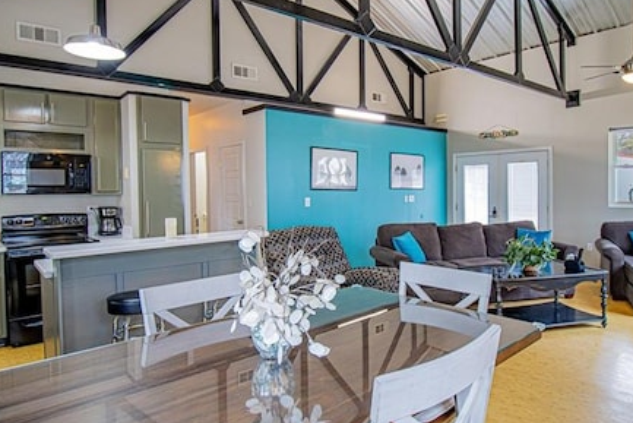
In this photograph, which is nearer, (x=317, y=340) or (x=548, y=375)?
(x=317, y=340)

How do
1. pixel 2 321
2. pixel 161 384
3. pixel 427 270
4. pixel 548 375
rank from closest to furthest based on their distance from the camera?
pixel 161 384, pixel 427 270, pixel 548 375, pixel 2 321

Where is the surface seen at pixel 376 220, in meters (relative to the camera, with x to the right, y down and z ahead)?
(0.97, 0.14, 7.15)

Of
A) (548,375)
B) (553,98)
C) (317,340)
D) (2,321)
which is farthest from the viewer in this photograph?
(553,98)

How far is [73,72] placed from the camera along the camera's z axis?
447cm

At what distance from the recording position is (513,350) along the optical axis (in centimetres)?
168

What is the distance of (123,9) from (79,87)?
96 cm

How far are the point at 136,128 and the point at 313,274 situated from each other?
2.59 m

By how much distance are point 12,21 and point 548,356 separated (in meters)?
5.46

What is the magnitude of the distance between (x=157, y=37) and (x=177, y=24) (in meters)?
0.33

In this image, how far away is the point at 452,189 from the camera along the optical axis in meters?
8.10

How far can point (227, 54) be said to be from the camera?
566 cm

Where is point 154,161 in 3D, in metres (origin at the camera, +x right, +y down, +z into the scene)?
(-1.86, -0.58, 5.31)

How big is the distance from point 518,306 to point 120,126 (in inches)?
192

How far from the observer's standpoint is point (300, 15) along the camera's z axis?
365cm

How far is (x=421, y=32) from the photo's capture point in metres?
7.03

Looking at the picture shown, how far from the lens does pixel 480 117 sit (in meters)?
7.58

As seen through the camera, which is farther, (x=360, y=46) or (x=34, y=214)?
(x=360, y=46)

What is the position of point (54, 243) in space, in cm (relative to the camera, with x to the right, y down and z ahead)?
(-258, 32, 464)

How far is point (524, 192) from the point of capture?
715cm

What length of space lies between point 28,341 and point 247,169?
3.12m

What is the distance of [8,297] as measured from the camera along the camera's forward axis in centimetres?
421

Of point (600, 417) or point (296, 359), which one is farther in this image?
point (600, 417)
